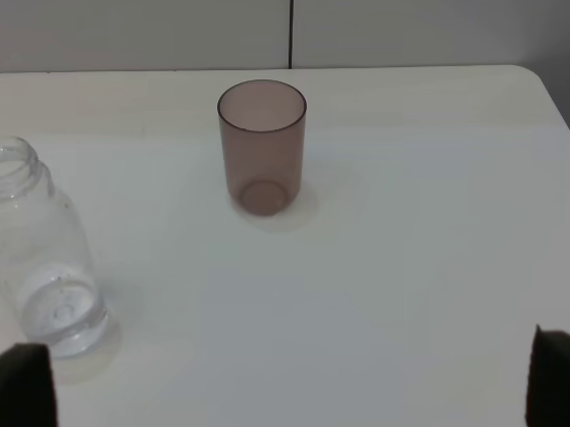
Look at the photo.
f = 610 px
Work out whether the spot at x=468, y=49 or the spot at x=81, y=192 is the more distant one.
=> spot at x=468, y=49
how far away is the spot at x=265, y=20 from the camera in this shot
Answer in meters. Just the number.
=> 0.651
what is distance of the spot at x=22, y=60 to the camera
Answer in meters. Just the number.
=> 0.677
Check: the spot at x=359, y=386 nearer than 0.2 m to camera? Yes or no?
=> no
What distance separates the spot at x=166, y=211 from the camera, in meters? Just the number.
=> 0.523
